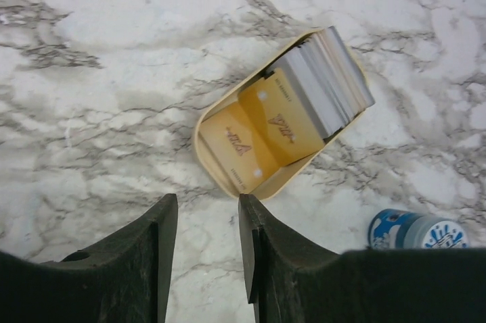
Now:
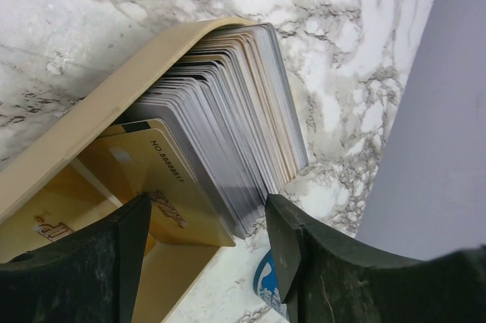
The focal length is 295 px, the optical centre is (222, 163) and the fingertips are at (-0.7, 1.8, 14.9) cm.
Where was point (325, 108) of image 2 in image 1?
[415, 101]
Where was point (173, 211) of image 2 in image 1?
[287, 129]
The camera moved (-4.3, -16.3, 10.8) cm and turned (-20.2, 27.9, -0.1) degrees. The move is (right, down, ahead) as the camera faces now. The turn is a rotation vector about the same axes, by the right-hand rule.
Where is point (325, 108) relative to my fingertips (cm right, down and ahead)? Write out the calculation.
In image 1: (415, 101)
Lens distortion: small
With the camera's turn undone = (415, 101) rotated by (20.2, -27.9, 0.1) degrees = (261, 0)
Shift in y = 0 - 108 = -108 px
Pixels from centre = 0 - 163 = -163 px
Depth = (focal length × move down - pixels from centre × move ahead) / shift = (295 × (-16.3) - (-163) × 10.8) / (-108) = (-4808.5 - (-1760.4)) / (-108) = -3048.1 / (-108) = 28.2 cm
Right of the camera = (x - centre x) × depth / focal length = (325 - 222) × 28.2 / 295 = 9.8 cm
Down from the camera = (y - centre y) × depth / focal length = (108 - 163) × 28.2 / 295 = -5.3 cm
From the fingertips = (right, down, depth) - fingertips = (9.8, -5.3, 28.2) - (-0.7, 1.8, 14.9) = (10.5, -7.1, 13.3) cm
Between the fingers? no
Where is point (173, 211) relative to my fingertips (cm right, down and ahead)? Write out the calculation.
In image 1: (287, 129)
Lens distortion: small
With the camera's turn undone = (287, 129) rotated by (20.2, -27.9, 0.1) degrees = (138, 11)
Shift in y = 11 - 211 = -200 px
Pixels from centre = 11 - 163 = -152 px
Depth = (focal length × move down - pixels from centre × move ahead) / shift = (295 × (-16.3) - (-152) × 10.8) / (-200) = (-4808.5 - (-1641.6)) / (-200) = -3166.9 / (-200) = 15.8 cm
Right of the camera = (x - centre x) × depth / focal length = (173 - 222) × 15.8 / 295 = -2.6 cm
Down from the camera = (y - centre y) × depth / focal length = (211 - 163) × 15.8 / 295 = 2.6 cm
From the fingertips = (right, down, depth) - fingertips = (-2.6, 2.6, 15.8) - (-0.7, 1.8, 14.9) = (-1.9, 0.8, 0.9) cm
Between the fingers? maybe
